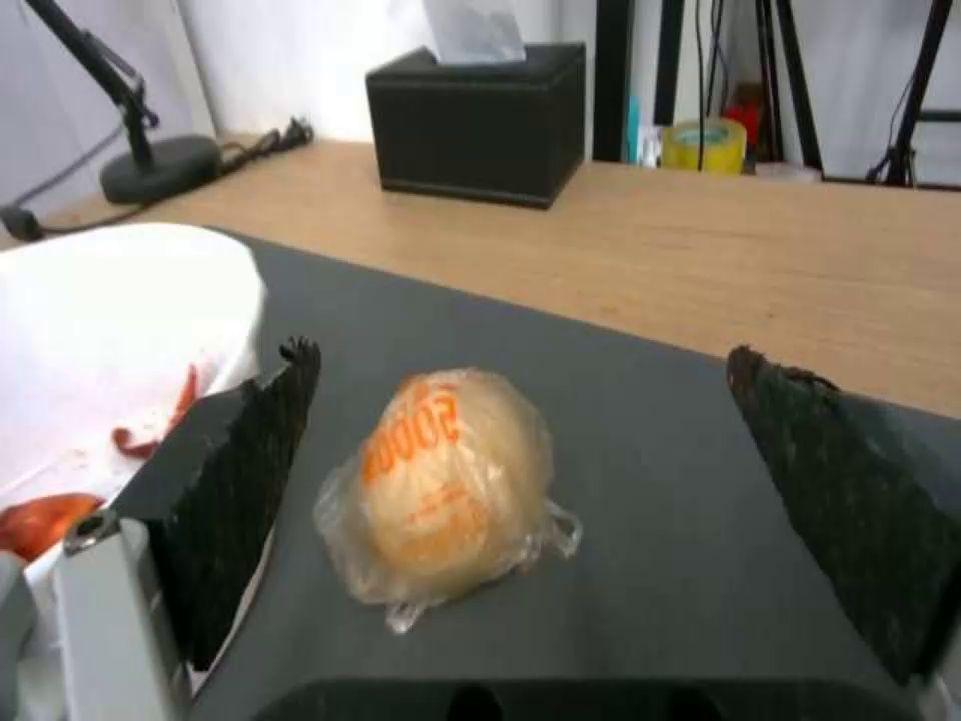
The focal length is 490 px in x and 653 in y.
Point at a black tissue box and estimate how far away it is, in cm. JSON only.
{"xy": [492, 133], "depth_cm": 46.2}
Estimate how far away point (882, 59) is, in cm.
208.9
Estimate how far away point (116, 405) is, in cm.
28.8
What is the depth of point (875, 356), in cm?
28.4
